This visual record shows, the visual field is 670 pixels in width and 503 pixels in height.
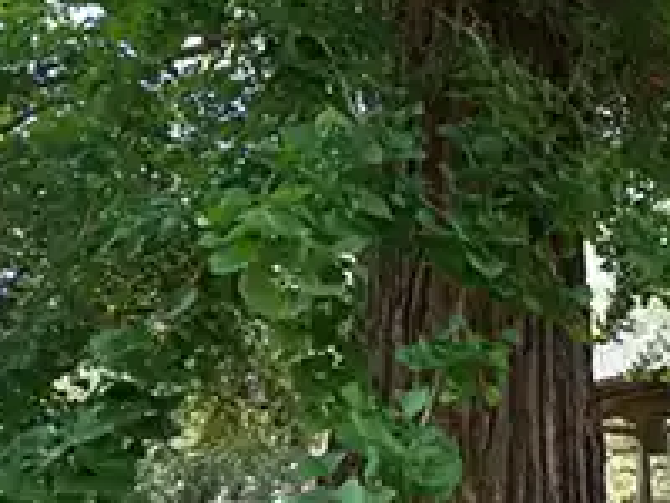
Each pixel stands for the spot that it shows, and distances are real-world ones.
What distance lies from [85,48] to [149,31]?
25 centimetres

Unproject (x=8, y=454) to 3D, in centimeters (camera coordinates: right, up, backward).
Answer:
(-45, -30, -137)

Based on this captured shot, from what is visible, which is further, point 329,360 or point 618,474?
point 618,474

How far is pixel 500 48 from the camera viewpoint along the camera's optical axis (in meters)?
2.30

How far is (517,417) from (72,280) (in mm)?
1177

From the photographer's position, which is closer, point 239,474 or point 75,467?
point 75,467

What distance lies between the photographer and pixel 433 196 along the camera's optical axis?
5.85ft

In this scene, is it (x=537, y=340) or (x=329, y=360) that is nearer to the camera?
(x=329, y=360)

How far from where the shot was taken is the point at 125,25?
2.21m

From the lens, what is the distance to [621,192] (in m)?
1.96

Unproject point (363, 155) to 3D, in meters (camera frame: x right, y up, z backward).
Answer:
(0.05, 0.14, -1.34)

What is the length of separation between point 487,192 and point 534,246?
0.14m

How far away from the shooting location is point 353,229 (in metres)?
1.21

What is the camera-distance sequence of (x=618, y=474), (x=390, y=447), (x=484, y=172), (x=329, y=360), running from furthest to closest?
1. (x=618, y=474)
2. (x=484, y=172)
3. (x=329, y=360)
4. (x=390, y=447)

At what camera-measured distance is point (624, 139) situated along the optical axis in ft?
7.53

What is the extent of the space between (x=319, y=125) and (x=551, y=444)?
1.41 m

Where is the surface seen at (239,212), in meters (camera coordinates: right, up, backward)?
(-0.11, 0.05, -1.16)

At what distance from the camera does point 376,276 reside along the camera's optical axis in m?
2.58

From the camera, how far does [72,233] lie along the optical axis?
2.21 m

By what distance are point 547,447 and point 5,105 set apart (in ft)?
6.05

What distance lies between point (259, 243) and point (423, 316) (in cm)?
142

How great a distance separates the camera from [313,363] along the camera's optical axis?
4.18 feet

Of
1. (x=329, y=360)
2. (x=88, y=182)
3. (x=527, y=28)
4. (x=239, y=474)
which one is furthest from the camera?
(x=239, y=474)
